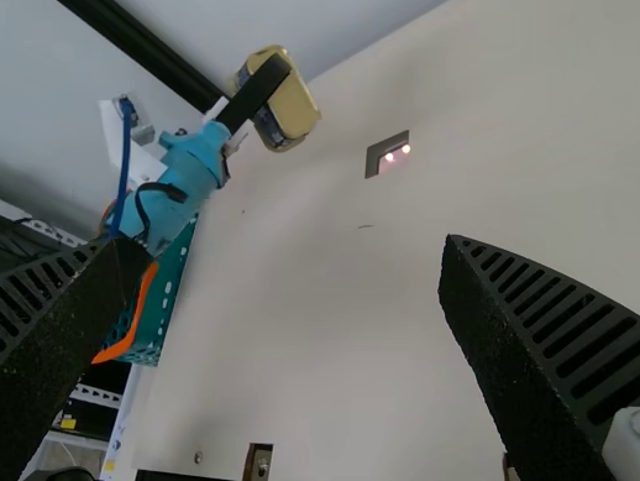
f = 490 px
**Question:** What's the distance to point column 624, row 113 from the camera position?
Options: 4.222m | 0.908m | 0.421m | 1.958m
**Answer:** 0.421m

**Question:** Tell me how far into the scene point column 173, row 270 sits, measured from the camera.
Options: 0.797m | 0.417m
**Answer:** 0.797m

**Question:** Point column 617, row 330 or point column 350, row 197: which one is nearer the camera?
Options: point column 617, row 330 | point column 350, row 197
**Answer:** point column 617, row 330

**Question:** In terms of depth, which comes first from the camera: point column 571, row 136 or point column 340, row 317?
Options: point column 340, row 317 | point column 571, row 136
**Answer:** point column 571, row 136

